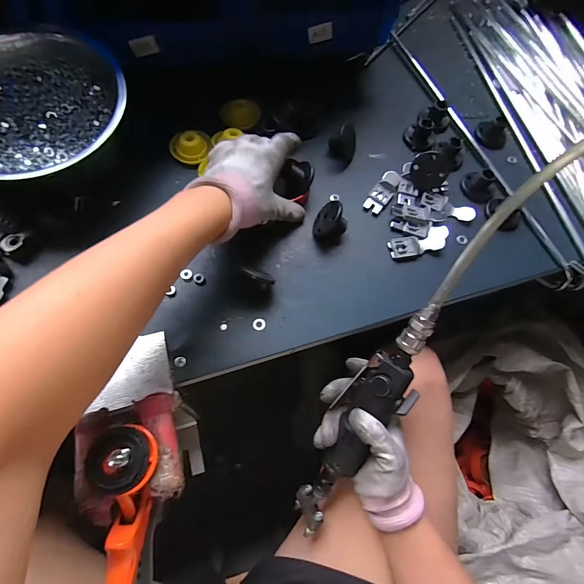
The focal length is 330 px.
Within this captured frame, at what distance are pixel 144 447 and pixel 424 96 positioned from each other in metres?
0.556

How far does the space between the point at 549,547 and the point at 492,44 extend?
74.3cm

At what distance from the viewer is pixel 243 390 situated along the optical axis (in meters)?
0.781

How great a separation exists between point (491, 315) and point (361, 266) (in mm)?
380

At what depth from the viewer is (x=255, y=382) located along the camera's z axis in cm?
79.0

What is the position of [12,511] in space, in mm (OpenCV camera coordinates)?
(-132, 104, 157)

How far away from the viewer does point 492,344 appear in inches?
21.15

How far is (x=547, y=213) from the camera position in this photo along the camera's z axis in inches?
16.81

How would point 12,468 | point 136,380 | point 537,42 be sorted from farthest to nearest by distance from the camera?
point 537,42 → point 136,380 → point 12,468

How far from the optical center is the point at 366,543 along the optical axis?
351 mm

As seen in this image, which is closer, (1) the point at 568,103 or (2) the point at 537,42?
(1) the point at 568,103

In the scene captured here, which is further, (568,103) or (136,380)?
(568,103)

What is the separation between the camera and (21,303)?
185mm

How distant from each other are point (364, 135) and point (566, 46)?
0.401 metres

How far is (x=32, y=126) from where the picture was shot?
368 millimetres

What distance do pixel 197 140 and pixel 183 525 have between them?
70.9 cm

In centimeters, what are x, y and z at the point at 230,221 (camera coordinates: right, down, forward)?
(-5.3, -6.1, 28.8)

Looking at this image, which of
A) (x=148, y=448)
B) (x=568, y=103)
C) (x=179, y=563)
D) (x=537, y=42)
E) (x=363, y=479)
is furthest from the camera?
(x=179, y=563)

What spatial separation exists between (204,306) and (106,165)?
203 millimetres

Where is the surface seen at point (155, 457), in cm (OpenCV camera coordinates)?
(-10.2, 12.4, 25.0)

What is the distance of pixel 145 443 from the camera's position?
0.250 metres

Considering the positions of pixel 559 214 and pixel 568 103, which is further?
pixel 568 103

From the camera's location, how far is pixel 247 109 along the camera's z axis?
43.1cm
